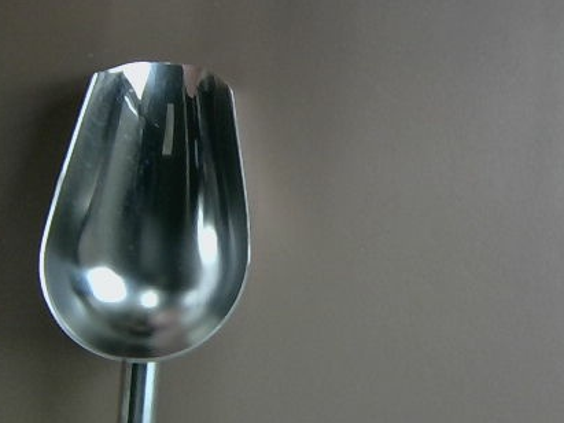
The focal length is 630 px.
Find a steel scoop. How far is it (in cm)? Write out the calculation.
Position in the image: (150, 220)
Opposite edges: (40, 256), (233, 304)
Size in the image = sqrt((233 - 40)^2 + (304 - 256)^2) = 199 px
Actual size ≈ 9.3 cm
Depth = focal length * actual size / size in the image = 630 * 9.3 / 199 = 29.4 cm
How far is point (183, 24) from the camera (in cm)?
33.7
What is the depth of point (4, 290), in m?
0.33
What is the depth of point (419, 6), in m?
0.35
